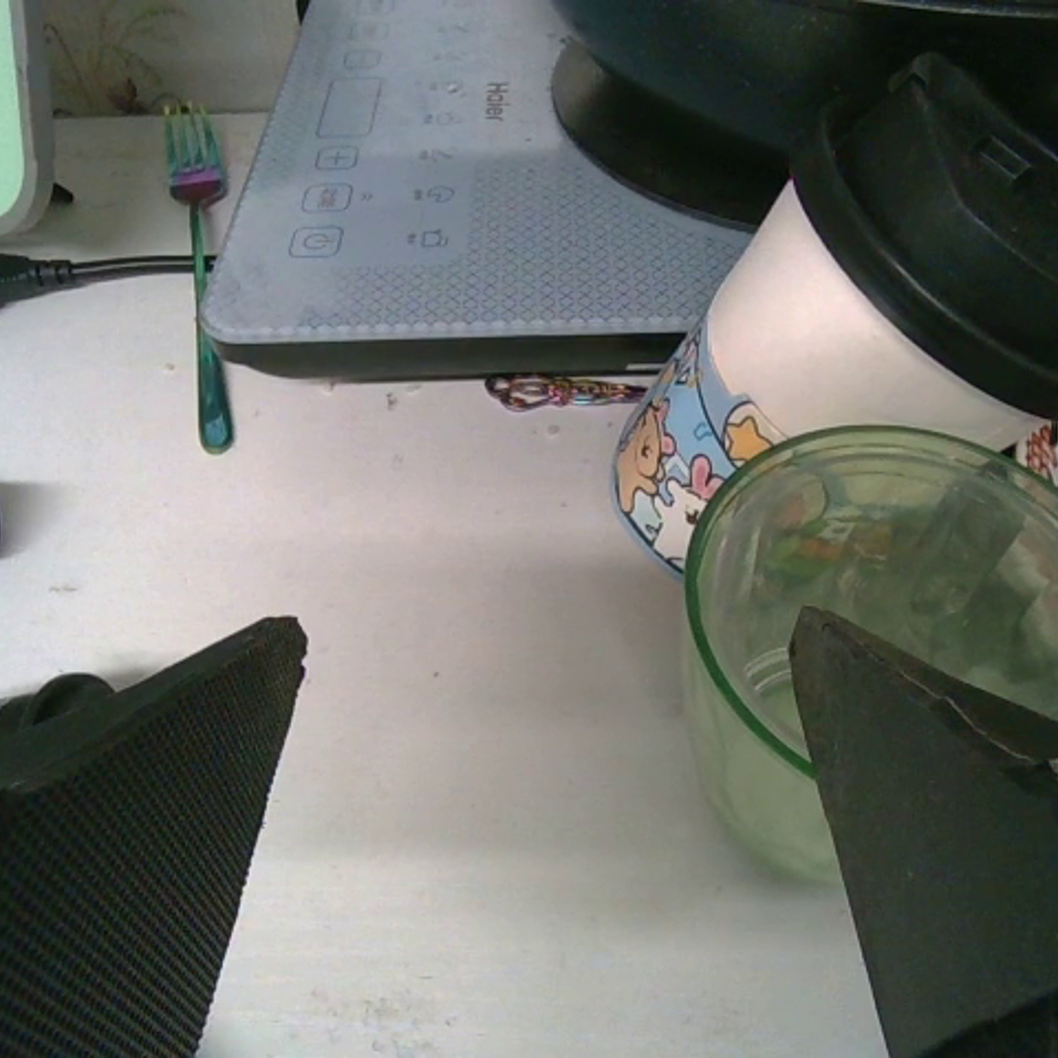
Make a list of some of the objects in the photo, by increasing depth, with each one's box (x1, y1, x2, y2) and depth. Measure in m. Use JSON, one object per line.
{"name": "induction cooktop", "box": [203, 0, 749, 379], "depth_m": 0.308}
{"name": "iridescent fork", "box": [163, 104, 234, 454], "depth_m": 0.403}

